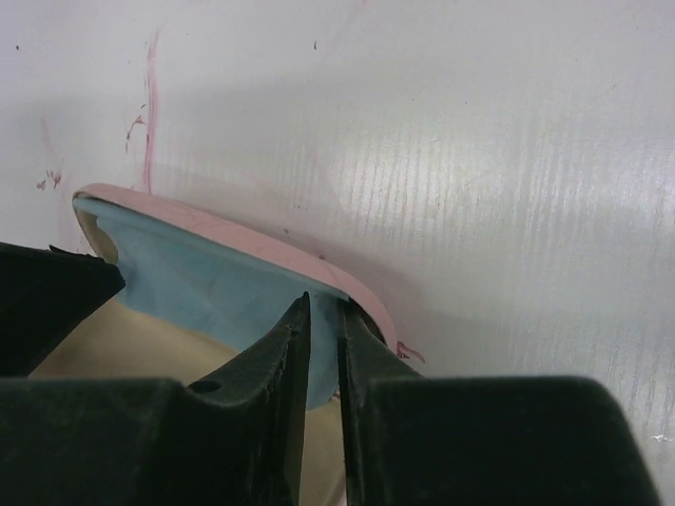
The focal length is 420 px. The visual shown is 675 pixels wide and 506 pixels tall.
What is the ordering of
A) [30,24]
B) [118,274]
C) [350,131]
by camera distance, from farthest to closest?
[30,24]
[118,274]
[350,131]

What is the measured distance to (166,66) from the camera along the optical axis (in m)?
0.206

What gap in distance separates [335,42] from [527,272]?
116 mm

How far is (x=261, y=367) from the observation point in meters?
0.087

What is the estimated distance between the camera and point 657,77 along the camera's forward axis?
0.123 metres

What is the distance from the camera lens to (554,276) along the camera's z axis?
13.8cm

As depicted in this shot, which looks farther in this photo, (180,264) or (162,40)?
(162,40)

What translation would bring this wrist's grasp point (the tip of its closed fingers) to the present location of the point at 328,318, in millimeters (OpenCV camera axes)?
(2, 4, 4)

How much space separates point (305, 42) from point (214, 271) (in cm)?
10.4

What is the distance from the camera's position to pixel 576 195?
134 millimetres

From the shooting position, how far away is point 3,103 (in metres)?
0.267

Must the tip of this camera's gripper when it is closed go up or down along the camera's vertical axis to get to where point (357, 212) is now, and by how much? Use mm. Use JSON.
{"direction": "up", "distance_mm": 37}

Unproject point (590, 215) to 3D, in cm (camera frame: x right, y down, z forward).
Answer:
(8.1, -1.3, 13.3)

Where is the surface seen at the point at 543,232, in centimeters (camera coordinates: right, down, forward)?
(6.9, -0.8, 13.9)

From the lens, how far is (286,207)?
181 mm

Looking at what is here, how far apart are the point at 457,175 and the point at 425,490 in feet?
0.440

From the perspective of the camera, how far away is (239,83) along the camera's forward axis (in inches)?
7.40

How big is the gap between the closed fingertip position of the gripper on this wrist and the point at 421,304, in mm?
38

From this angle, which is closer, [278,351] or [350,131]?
[278,351]

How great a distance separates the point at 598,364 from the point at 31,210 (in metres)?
0.316

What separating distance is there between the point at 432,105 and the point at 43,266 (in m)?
0.162

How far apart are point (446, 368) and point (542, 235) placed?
5.9 centimetres

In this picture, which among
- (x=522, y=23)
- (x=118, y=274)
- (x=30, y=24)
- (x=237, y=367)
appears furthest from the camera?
(x=30, y=24)

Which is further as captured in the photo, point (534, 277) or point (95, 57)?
point (95, 57)

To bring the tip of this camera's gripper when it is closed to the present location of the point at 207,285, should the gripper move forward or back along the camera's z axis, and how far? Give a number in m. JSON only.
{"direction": "forward", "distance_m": 0.033}

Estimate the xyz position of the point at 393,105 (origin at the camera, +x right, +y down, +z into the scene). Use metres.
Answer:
(0.021, -0.057, 0.158)

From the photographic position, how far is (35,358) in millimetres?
156
